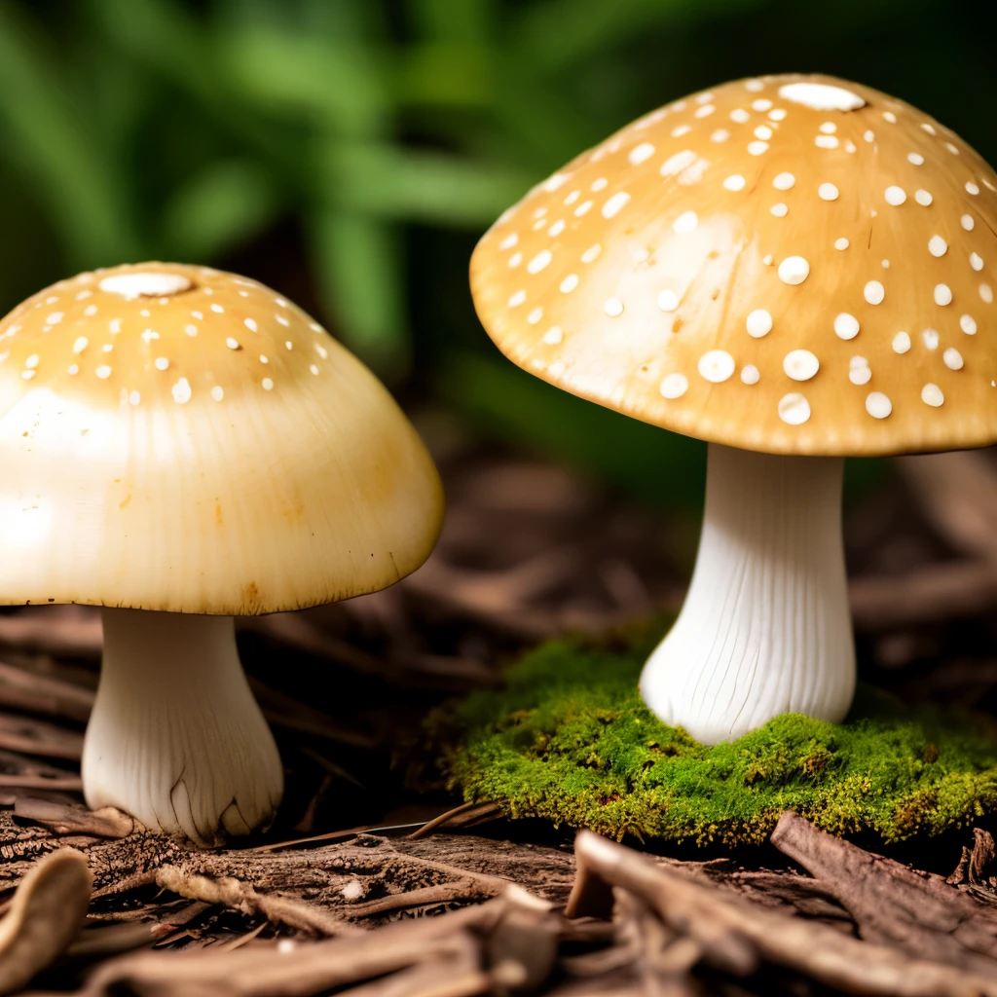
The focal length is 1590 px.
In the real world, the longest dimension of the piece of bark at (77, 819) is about 21 mm.
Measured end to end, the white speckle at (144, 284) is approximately 14 mm.
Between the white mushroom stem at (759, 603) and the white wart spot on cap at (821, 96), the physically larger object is the white mushroom stem.
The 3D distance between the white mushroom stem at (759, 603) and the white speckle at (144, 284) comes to 112 mm.
